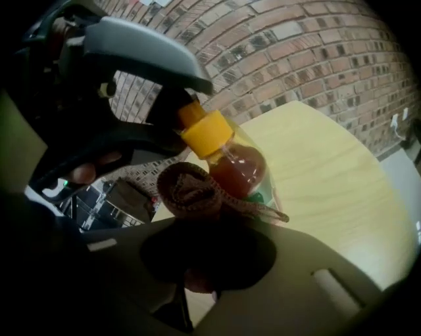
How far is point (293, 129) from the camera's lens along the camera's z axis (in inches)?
7.98

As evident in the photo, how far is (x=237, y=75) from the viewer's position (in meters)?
0.293

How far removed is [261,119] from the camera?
344 millimetres

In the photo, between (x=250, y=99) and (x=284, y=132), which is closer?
(x=284, y=132)

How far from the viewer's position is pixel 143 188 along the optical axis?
60.39 inches

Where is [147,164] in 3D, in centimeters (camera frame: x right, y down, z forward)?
(-63.1, 0.2, 90.1)

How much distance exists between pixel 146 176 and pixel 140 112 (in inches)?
34.51

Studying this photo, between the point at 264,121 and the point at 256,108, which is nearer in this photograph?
the point at 264,121

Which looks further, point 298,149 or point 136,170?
point 136,170

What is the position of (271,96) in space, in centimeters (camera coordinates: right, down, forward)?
(24.0, -26.7, 31.2)

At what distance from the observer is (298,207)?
0.340 ft

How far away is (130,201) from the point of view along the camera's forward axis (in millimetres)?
1296

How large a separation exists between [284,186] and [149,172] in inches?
46.39

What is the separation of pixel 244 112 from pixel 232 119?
2.60 inches

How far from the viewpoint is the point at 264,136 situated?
260 millimetres

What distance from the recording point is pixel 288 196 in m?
0.123

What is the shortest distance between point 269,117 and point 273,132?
0.115m
